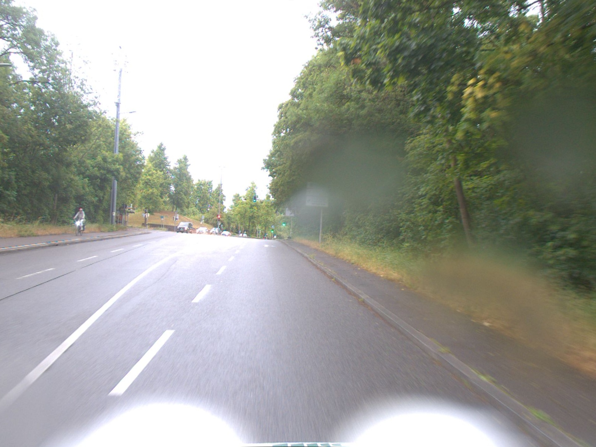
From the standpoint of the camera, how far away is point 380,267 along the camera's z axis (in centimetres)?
1795

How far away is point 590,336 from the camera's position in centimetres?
668

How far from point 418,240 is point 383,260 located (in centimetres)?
313

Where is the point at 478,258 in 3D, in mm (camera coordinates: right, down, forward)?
(4196, 785, 14099)

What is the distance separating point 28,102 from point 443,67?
31.9 metres

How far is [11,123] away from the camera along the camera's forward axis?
3445cm

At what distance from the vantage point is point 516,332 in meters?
7.99

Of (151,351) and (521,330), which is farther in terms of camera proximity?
(521,330)

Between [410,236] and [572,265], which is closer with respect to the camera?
[572,265]

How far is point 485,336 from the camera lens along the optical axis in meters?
7.72

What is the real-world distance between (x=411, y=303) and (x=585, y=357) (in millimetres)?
4460

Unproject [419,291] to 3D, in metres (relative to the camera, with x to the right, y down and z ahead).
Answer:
(2.50, 1.35, 12.45)

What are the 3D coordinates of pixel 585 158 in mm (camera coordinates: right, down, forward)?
(8432, -1822, 17798)

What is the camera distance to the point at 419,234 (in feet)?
65.8

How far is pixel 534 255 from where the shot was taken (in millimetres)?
11085

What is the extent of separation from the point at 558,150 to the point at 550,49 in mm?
8787

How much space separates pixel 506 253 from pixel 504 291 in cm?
182

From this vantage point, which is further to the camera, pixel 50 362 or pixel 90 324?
pixel 90 324

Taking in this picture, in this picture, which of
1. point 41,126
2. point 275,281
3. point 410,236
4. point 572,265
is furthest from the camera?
point 41,126

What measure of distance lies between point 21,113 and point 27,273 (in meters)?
24.1

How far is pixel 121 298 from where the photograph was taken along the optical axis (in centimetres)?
1118

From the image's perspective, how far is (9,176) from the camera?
3606cm

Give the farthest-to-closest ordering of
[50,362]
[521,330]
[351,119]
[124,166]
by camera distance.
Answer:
[124,166]
[351,119]
[521,330]
[50,362]
